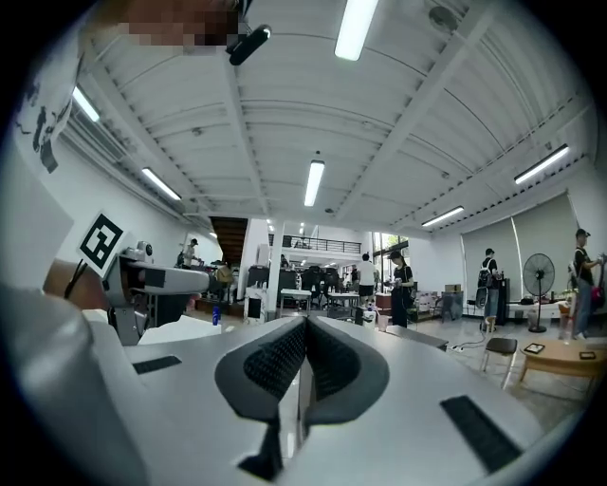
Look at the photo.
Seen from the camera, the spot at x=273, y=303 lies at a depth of 383.5 centimetres.
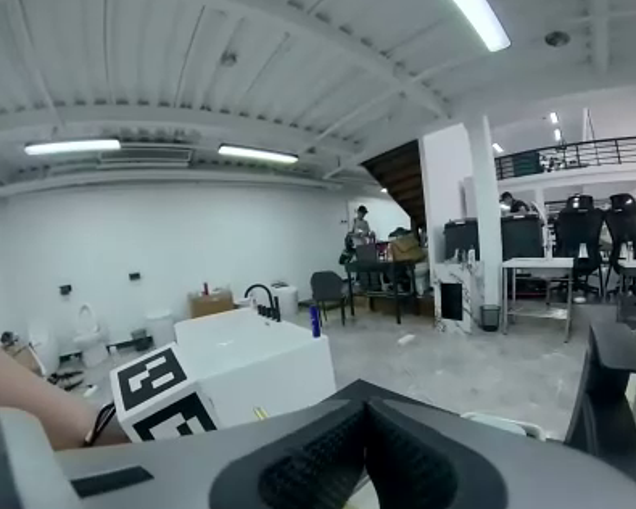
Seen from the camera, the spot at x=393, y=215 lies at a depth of 686.7 centimetres.
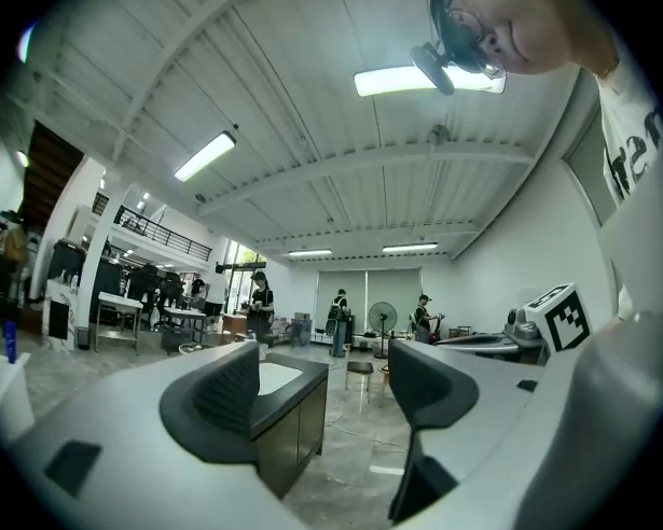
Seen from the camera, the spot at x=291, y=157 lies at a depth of 205.1 centimetres.
